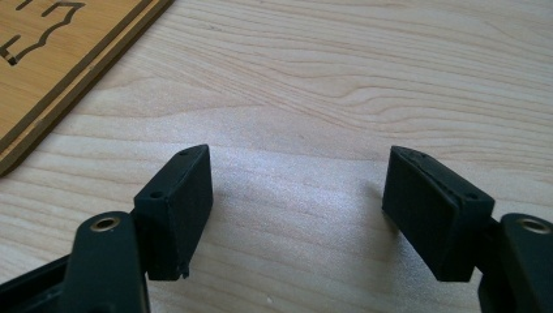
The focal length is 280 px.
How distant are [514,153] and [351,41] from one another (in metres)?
0.089

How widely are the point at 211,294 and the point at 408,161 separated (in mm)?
74

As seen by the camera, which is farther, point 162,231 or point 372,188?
point 372,188

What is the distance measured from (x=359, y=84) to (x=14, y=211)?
149mm

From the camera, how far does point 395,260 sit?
0.096 metres

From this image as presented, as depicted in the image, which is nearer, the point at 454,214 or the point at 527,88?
the point at 454,214

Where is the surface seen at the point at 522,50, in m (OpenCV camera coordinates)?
(0.127, -0.055, 0.145)

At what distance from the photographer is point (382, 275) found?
0.308 ft

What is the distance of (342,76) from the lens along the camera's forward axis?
0.136 metres

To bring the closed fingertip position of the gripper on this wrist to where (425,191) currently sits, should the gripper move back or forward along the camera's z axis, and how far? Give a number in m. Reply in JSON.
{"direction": "back", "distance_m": 0.040}

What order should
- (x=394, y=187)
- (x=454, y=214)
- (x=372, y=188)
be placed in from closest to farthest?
(x=454, y=214)
(x=394, y=187)
(x=372, y=188)

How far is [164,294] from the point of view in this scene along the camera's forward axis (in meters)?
0.091

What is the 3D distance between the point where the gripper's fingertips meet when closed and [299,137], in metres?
0.016

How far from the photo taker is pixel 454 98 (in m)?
0.129

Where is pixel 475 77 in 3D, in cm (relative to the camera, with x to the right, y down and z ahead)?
(9.6, -3.8, 13.5)

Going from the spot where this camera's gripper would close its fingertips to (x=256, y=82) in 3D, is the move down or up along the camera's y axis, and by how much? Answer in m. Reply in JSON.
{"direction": "up", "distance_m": 0.041}

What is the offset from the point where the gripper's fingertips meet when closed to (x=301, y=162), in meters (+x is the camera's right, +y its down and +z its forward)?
(0.002, -0.004, 0.001)

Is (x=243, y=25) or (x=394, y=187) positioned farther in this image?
(x=243, y=25)

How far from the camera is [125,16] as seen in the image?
0.473 ft

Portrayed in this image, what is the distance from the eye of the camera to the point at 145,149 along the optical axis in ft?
0.382

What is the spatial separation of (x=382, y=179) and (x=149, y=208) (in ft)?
0.277

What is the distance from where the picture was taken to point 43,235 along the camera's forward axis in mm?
100

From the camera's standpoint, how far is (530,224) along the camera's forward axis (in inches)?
2.44

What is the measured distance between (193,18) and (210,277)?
0.439ft

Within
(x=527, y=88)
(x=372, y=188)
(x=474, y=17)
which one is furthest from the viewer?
(x=474, y=17)

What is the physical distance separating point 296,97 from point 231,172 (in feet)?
0.153

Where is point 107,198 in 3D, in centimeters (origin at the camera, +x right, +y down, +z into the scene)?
(-6.3, 1.6, 10.6)
